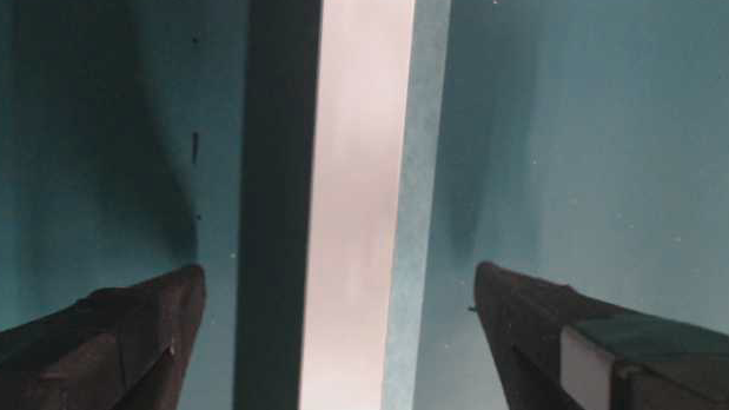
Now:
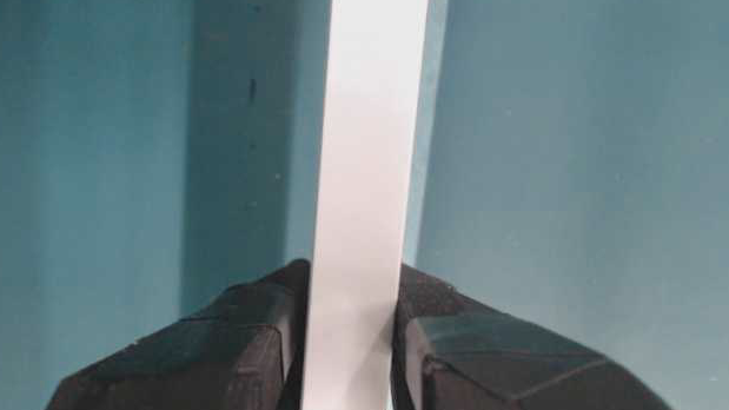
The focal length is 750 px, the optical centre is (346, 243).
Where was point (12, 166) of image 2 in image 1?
out of view
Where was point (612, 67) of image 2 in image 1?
[646, 135]
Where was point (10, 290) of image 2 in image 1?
out of view
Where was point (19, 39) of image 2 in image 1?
out of view
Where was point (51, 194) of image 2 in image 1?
out of view
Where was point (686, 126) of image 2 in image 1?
out of view
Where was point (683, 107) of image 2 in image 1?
out of view
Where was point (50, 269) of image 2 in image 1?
out of view
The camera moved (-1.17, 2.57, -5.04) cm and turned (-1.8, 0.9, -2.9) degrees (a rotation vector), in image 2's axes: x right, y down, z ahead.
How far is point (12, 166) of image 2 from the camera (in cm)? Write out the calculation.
Match in image 1: out of view, so can't triangulate
Depth ≈ 22.8 cm
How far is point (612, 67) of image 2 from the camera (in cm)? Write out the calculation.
Match in image 1: (646, 135)
Lens distortion: small
With the camera's turn undone = (646, 135) rotated by (1.8, -0.9, 2.9) degrees = (639, 127)
Parallax in y = 127 − 67 = 60 px
Pixels from centre = 127 − 243 = -116 px
Depth = (focal length × move down − pixels from centre × move ahead) ÷ parallax = (750 × 2.57 − (-116) × (-5.04)) ÷ 60 = (1927.5 − 584.64) ÷ 60 = 1342.86 ÷ 60 = 22.4 cm
